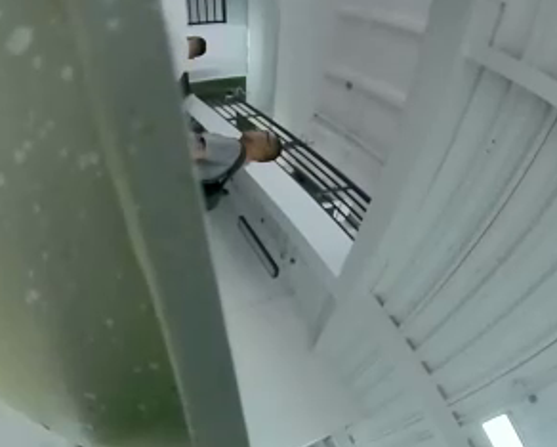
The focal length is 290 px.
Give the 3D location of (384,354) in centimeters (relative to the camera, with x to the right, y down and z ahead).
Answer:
(106.0, 116.7, 256.6)

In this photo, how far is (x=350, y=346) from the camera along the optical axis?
3.019 m

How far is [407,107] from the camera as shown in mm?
1747

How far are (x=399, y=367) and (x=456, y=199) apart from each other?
1366 millimetres

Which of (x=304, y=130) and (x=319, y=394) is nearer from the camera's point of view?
(x=319, y=394)

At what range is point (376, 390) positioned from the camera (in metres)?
2.669

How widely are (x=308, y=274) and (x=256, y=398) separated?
1592 millimetres

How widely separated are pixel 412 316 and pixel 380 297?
374mm

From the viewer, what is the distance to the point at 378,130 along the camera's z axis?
19.271 feet

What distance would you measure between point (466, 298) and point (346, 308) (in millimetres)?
1104

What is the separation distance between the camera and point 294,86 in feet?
23.502

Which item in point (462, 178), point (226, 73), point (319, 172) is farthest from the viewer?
point (226, 73)

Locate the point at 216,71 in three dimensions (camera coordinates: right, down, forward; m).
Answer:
(-1.338, -3.760, 7.144)

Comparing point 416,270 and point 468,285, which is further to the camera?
point 416,270

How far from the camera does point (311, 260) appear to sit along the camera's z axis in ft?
9.844

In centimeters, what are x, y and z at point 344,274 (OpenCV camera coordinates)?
(58.1, 41.9, 256.0)

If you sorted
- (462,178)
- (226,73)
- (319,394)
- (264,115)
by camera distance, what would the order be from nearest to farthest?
(462,178) → (319,394) → (264,115) → (226,73)

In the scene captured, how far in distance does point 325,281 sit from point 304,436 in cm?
171.2

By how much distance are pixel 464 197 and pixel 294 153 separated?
344.2cm

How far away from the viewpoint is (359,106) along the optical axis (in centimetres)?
615.3

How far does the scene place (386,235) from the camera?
2.123 m

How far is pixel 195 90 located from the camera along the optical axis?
6866 mm
